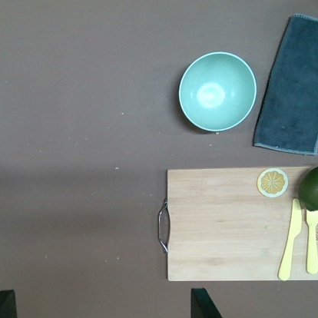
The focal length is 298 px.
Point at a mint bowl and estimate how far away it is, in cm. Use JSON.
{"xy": [218, 91], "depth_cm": 55.7}
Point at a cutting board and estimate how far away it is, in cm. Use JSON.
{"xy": [222, 223], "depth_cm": 60.2}
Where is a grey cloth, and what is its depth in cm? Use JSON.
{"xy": [304, 85], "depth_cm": 54.9}
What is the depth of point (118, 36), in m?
0.554
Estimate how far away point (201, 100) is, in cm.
56.1
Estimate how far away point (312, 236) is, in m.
0.596
